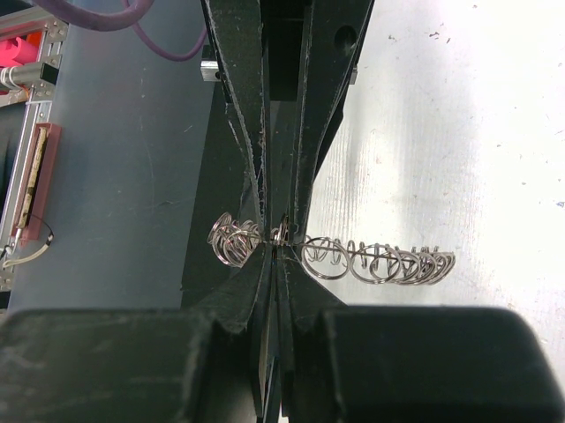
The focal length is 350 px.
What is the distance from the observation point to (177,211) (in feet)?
1.512

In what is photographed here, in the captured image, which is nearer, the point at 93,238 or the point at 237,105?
the point at 237,105

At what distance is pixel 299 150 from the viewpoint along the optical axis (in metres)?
0.134

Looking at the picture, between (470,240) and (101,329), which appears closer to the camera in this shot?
(101,329)

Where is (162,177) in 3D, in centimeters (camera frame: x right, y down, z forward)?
(-16.3, -4.5, 48.1)

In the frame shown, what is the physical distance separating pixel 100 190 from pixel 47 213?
0.131m

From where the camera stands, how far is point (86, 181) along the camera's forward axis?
1.813ft

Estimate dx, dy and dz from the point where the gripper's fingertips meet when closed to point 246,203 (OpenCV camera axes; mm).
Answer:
(-37, -27, 265)

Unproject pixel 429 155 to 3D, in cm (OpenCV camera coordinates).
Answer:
(14.4, -5.3, 33.5)

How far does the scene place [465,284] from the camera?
1.003ft

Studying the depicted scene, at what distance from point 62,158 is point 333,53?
61.1cm

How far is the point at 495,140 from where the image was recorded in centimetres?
31.2

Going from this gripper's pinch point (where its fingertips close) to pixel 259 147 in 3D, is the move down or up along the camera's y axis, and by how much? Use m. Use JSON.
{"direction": "up", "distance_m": 0.043}

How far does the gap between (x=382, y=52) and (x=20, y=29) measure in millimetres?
730

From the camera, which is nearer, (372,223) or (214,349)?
(214,349)

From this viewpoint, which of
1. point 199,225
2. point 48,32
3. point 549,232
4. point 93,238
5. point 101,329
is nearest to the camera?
point 101,329

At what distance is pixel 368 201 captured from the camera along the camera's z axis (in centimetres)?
35.4

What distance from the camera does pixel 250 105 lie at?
5.07 inches

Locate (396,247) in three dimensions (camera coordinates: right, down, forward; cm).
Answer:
(10.9, 3.5, 32.6)

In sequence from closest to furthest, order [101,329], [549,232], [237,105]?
[101,329], [237,105], [549,232]

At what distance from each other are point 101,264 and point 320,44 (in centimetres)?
50.0

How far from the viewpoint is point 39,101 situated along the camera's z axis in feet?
2.122

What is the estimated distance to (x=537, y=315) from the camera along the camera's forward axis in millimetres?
280

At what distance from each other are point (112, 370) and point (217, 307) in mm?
52

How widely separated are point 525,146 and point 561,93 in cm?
5.2

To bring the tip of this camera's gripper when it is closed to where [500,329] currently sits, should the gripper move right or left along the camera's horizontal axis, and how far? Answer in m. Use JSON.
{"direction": "right", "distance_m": 0.024}

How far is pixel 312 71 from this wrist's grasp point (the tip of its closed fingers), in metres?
0.074
